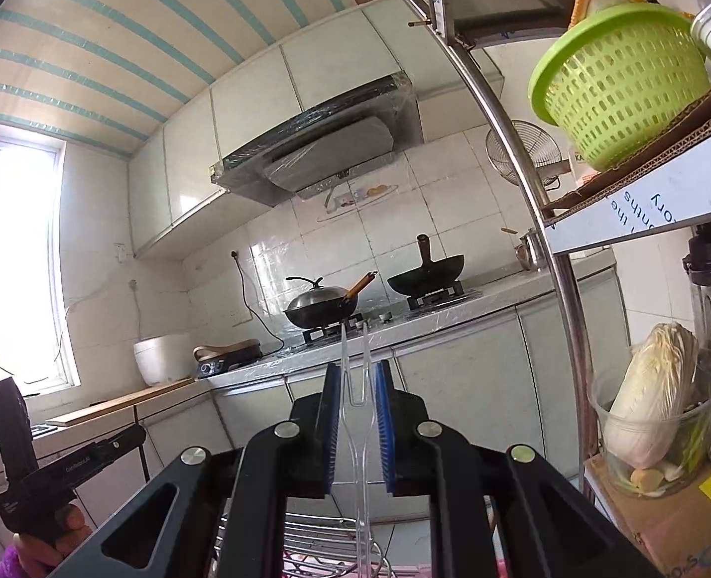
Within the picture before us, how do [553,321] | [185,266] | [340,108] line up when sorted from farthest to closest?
[185,266], [340,108], [553,321]

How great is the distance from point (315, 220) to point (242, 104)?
739mm

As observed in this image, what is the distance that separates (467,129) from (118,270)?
2.04 meters

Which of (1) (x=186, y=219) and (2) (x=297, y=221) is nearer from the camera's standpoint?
(1) (x=186, y=219)

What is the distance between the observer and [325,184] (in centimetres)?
154.8

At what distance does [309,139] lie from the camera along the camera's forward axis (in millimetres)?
1166

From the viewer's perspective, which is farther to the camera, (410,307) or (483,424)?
(410,307)

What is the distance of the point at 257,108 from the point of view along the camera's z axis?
1.22 metres

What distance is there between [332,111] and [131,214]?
1.42 meters

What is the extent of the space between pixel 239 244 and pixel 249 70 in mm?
1020

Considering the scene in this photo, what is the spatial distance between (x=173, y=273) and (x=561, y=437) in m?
2.24

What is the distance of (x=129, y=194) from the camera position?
1.51 meters

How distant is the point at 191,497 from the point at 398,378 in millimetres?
911

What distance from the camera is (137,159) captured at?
1.50m

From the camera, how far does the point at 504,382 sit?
2.700 feet

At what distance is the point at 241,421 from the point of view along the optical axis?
109.2 centimetres

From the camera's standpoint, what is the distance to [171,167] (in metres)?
1.38

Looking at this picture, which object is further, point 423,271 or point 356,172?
point 356,172

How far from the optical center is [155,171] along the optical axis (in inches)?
56.27

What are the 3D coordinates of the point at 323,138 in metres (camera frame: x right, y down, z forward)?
(-0.134, -0.626, 1.160)

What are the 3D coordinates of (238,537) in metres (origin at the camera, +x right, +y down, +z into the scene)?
(-0.023, 0.048, 0.042)

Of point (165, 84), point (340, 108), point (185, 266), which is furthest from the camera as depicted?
point (185, 266)

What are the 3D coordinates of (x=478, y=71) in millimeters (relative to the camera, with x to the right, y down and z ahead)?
(204, -363, 386)
